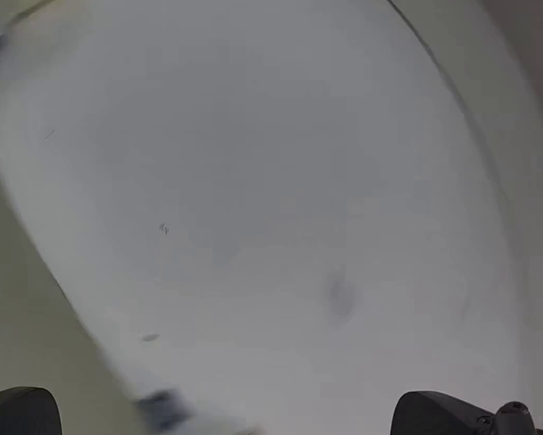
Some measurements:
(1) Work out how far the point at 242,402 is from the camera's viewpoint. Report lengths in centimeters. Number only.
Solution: 112.4
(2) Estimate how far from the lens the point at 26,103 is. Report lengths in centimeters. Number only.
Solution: 94.0
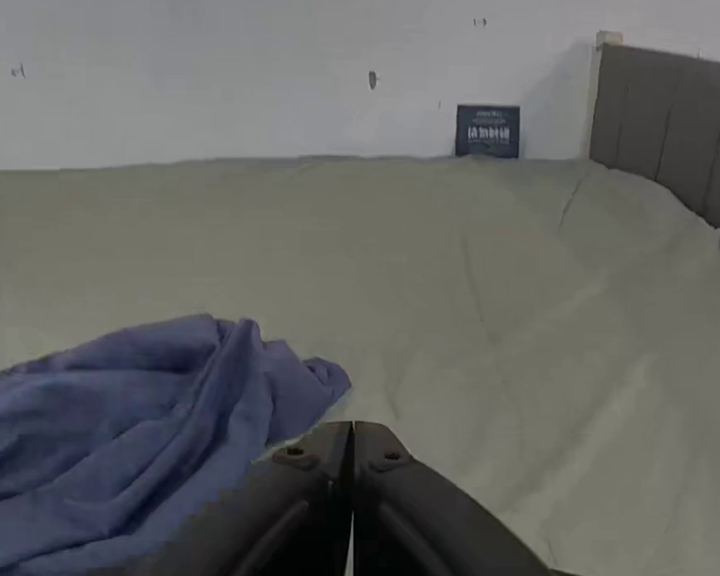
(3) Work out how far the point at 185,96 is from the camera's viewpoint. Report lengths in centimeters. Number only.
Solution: 105.3
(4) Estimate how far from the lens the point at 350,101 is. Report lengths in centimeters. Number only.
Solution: 109.6
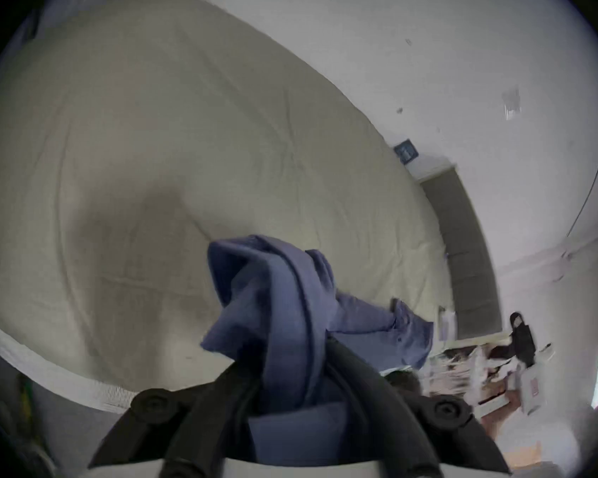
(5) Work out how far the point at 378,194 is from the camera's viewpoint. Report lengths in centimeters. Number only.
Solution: 58.5
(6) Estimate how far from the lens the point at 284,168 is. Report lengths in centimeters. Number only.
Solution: 32.7
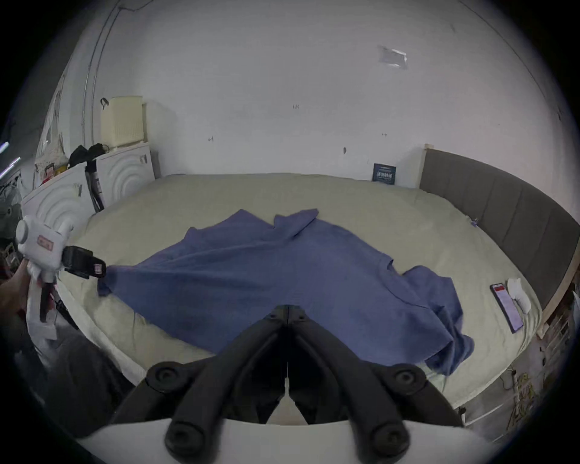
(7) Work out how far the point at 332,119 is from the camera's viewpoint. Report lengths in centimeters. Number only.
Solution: 93.3
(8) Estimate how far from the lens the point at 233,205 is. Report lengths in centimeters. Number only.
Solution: 57.0
